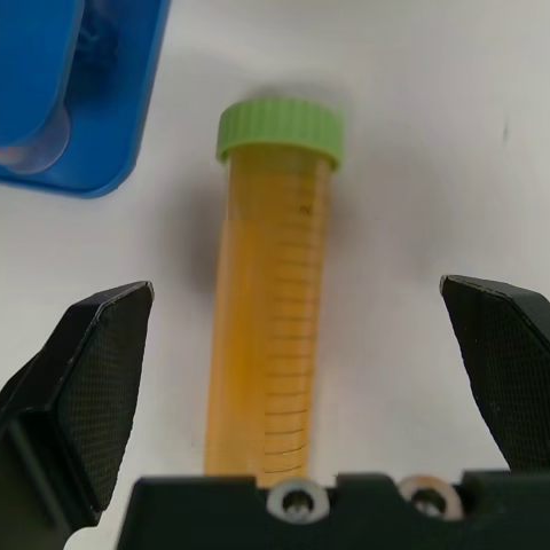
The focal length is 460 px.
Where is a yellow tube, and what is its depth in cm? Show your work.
Pixel: (272, 344)
Endpoints: (216, 286), (319, 297)
Span in the image = sqrt((319 - 216)^2 + (297 - 286)^2) = 104 px
Real span ≈ 2.7 cm
Depth = focal length * real span / span in the image = 460 * 2.7 / 104 = 11.9 cm
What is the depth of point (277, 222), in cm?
11.6
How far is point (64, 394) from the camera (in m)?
0.06
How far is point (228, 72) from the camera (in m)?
0.14
